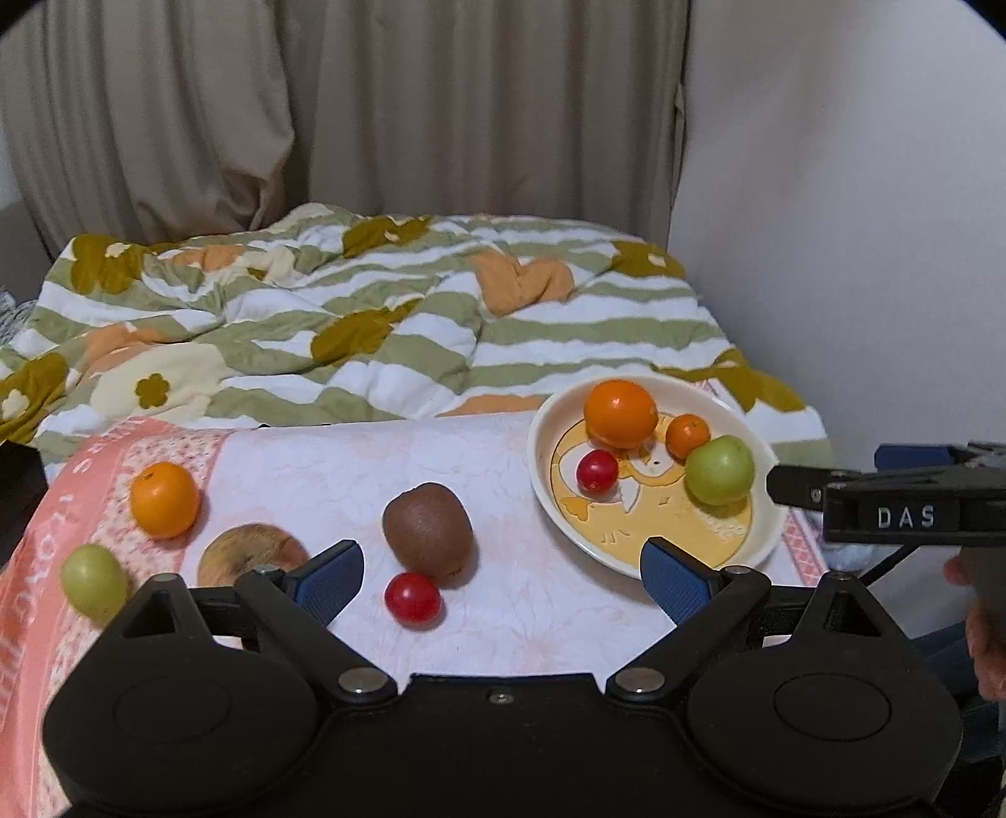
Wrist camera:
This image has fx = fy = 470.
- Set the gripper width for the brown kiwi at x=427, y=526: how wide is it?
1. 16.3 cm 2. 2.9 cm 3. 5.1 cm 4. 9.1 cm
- 3.
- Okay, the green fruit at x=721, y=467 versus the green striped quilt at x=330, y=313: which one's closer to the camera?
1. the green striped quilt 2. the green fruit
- 2.
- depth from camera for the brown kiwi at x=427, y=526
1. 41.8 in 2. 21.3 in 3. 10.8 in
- 3.
